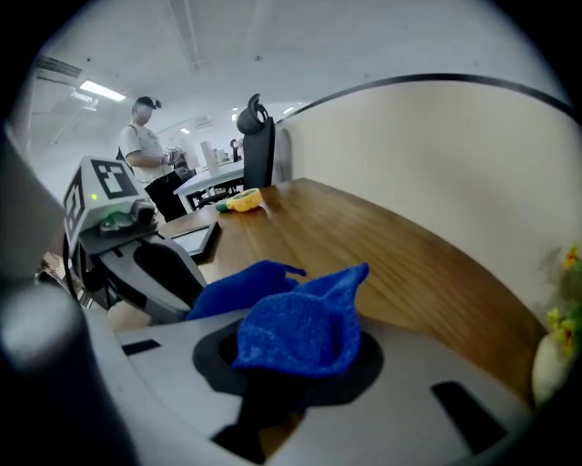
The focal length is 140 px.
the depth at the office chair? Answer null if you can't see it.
About 61.2 centimeters.
